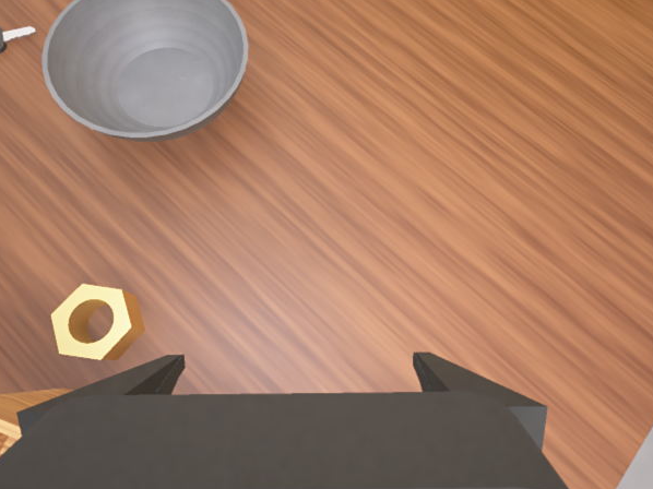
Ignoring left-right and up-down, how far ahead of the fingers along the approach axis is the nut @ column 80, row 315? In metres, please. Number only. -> 0.092
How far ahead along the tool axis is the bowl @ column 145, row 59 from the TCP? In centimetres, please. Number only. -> 18.9
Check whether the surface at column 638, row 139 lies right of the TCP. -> Yes
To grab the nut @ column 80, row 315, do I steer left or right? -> left
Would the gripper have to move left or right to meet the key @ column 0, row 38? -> left
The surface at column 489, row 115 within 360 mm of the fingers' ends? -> Yes
